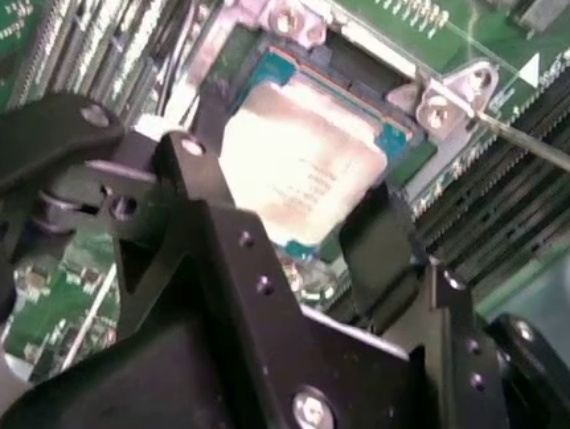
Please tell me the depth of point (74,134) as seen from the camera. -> 0.091 m.
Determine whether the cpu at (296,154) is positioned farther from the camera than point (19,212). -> Yes.
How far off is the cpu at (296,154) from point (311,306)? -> 0.065 m.
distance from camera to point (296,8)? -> 0.124 m.
